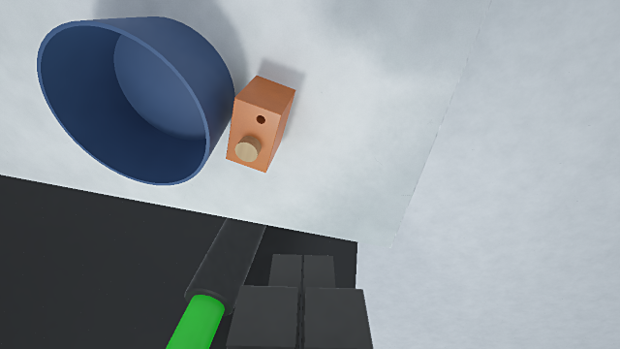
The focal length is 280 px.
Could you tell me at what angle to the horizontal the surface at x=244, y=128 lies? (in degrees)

0 degrees

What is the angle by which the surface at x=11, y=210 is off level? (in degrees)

90 degrees

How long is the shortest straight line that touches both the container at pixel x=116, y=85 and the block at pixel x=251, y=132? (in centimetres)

0.9 cm

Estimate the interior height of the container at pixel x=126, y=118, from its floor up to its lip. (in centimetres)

6.5 cm

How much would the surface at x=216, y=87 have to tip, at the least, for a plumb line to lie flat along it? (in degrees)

6 degrees

